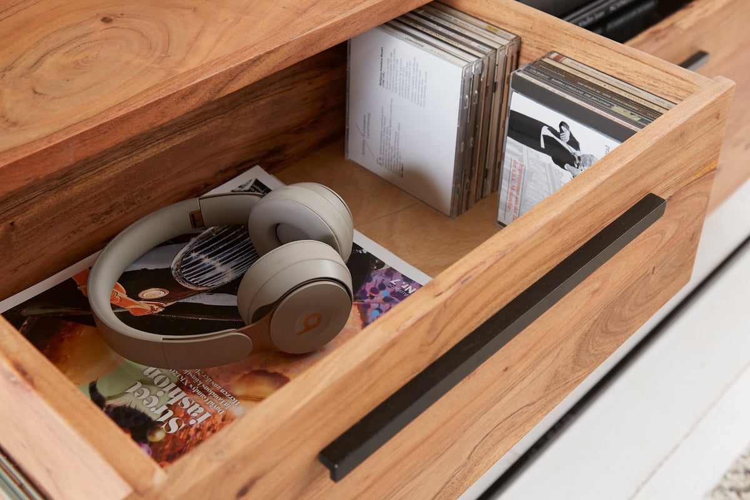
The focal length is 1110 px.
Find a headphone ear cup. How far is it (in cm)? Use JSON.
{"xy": [299, 295], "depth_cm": 67.3}
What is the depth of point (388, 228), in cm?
86.1
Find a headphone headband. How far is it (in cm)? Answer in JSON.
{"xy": [139, 246], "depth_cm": 78.0}
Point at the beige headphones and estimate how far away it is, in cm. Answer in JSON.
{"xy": [265, 292], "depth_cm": 68.2}
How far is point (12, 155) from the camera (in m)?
0.61
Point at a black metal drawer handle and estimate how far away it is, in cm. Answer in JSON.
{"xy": [484, 341], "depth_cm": 61.9}
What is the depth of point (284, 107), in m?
0.90
